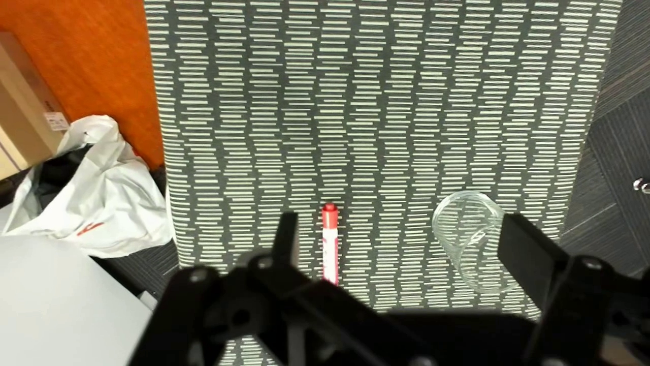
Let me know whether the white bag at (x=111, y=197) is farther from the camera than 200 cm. nope
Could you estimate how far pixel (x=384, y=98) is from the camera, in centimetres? 39.2 cm
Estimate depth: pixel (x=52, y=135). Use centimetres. 83.6 cm
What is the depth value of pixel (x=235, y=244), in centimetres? 44.0 cm
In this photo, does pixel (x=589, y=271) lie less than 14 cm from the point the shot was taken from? yep
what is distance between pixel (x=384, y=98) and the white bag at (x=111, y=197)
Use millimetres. 708 mm
